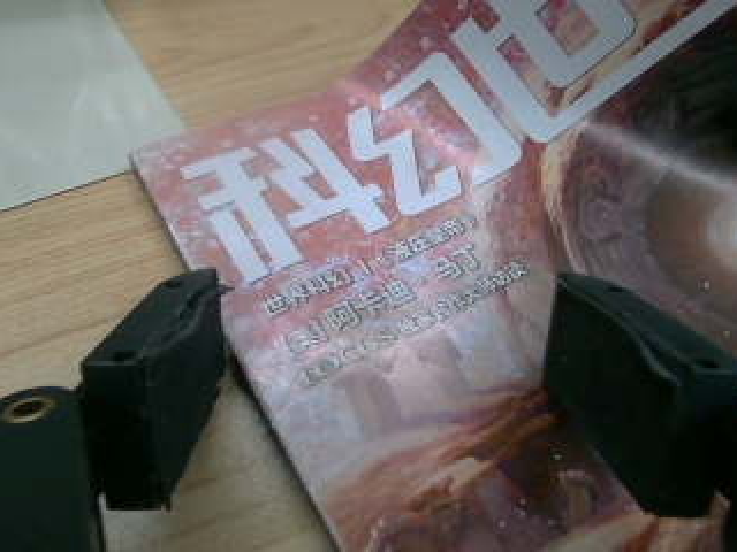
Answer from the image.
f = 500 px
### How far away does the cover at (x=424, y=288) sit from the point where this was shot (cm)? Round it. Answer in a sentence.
The distance between the lens and the cover at (x=424, y=288) is 12 cm.

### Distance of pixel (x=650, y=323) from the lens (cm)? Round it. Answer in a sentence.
The camera sees pixel (x=650, y=323) at a depth of 8 cm.

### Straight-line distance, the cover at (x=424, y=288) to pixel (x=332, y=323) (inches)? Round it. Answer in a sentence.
Measured in 3D, the distance from the cover at (x=424, y=288) to pixel (x=332, y=323) is 1 in.

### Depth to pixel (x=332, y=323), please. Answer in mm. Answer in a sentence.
Pixel (x=332, y=323) has a depth from the camera of 109 mm.

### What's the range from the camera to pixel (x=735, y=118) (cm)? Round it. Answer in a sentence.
Looking through the camera, pixel (x=735, y=118) is about 12 cm away.

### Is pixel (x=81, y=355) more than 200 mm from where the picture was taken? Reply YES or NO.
NO

